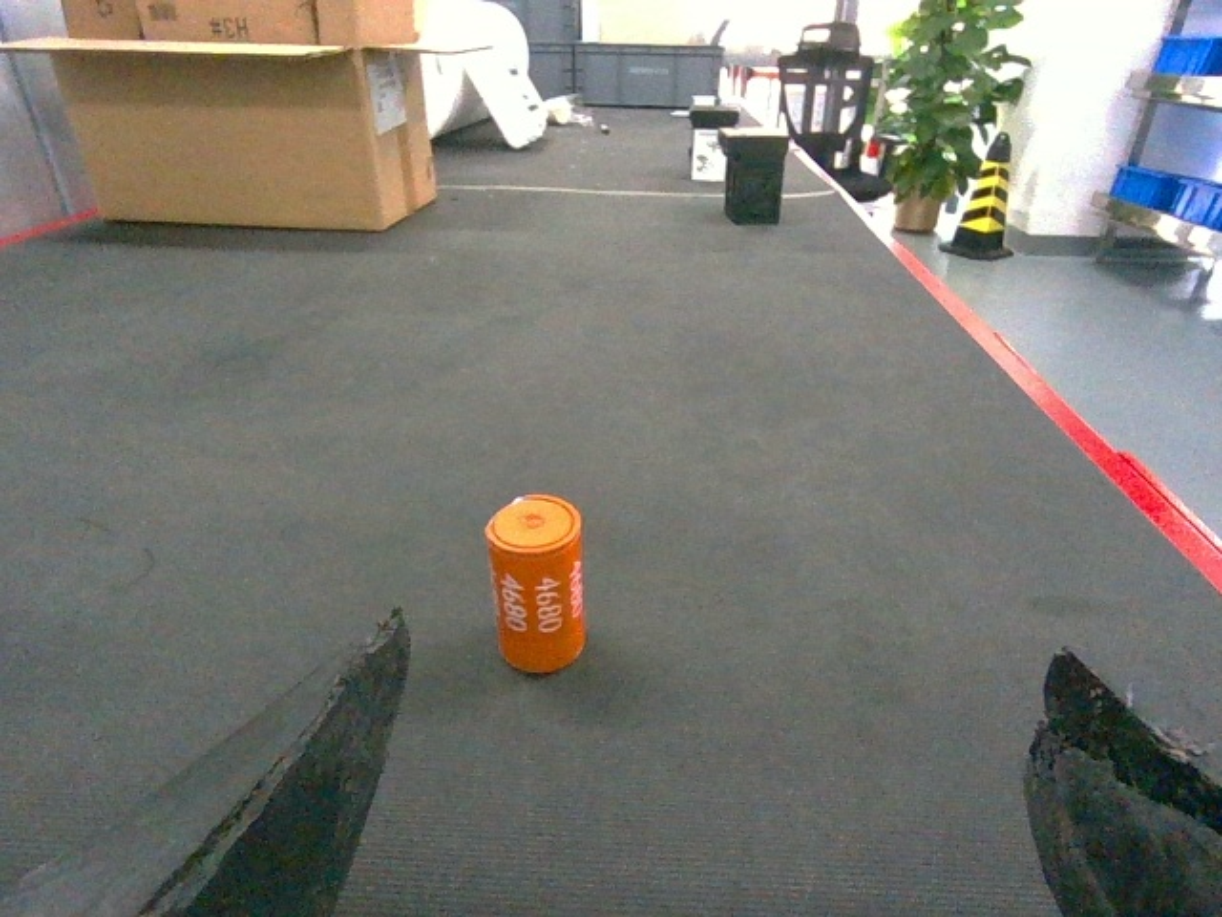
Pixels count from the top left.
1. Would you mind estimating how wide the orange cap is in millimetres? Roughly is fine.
The orange cap: about 42 mm.
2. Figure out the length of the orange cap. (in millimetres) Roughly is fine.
It comes to about 90 mm.
